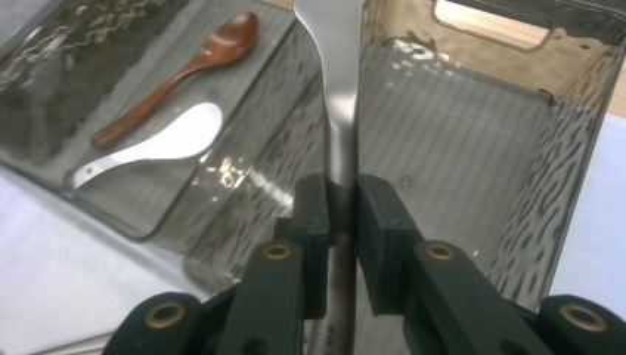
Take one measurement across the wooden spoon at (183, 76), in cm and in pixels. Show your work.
True size ≈ 17.7 cm
Edges: (93, 145), (257, 22)
Apparent size = √((257 − 93)² + (145 − 22)²) = 205 px
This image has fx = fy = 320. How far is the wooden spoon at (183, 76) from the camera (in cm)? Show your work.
Depth = focal length × true size / apparent size = 320 × 17.7 / 205 = 27.6 cm
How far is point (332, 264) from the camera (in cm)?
9.0
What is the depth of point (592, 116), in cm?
17.9
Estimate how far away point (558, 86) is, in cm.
24.8
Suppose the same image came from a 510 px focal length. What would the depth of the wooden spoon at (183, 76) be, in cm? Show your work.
Depth = focal length × true size / apparent size = 510 × 17.7 / 205 = 44.0 cm
